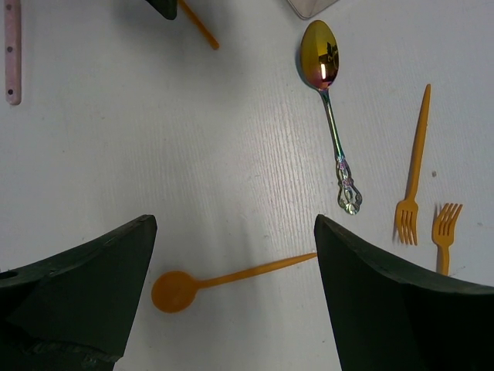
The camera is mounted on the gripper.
In this image, is the orange spoon at (179, 291) less than 6 in from the tips of the fingers? Write 1 for yes and 0 for no. 0
how far is the iridescent metal spoon at (332, 116) in front of gripper along the direction its pointing
(Unit: inches) 7.4 in
Say the depth of the orange fork at (417, 154). (Unit: inches) 12.8 in
Does aligning the hand with the iridescent metal spoon at (332, 116) involve moving right? Write 1 for yes and 0 for no. 1
If I wanted my jaws lined up with the orange fork at (417, 154), how far would I slide sideways (inches)? 7.4 in right
